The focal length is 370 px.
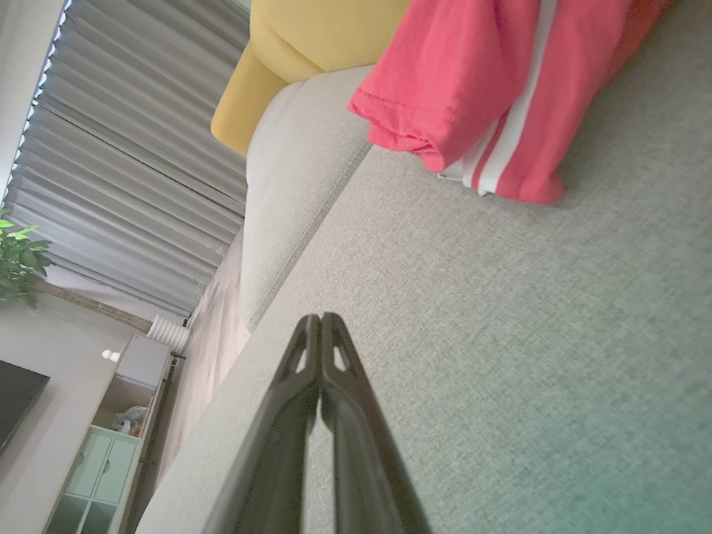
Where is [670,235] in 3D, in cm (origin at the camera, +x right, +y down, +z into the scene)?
(10.2, -1.0, 12.8)

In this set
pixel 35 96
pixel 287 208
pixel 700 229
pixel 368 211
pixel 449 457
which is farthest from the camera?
pixel 35 96

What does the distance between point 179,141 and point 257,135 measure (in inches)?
65.62

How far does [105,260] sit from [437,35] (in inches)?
168.28

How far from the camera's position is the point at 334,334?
9.3 cm

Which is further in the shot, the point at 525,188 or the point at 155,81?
the point at 155,81

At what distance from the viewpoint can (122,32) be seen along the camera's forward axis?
291.6cm

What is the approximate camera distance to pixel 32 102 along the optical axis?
2904mm

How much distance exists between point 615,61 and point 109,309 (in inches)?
150.49

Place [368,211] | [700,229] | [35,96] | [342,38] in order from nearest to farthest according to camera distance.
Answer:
[700,229] < [368,211] < [342,38] < [35,96]

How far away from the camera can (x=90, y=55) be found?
2911 mm

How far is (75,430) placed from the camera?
2213mm

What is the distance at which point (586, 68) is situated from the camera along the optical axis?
149 millimetres

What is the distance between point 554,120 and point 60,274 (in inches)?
175.47

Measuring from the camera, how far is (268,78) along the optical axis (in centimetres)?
251.3

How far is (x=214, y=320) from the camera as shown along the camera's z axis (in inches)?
104.74

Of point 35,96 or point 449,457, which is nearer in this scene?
point 449,457

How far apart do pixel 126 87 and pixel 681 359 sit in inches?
155.46

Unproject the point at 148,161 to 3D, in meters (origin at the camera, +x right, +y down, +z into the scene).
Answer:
(-1.950, -1.001, 3.324)

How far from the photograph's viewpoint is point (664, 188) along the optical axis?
0.448 ft

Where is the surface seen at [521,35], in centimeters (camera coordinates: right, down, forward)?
(6.6, -9.3, 15.9)

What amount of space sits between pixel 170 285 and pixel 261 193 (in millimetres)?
3384

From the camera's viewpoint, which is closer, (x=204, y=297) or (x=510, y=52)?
(x=510, y=52)
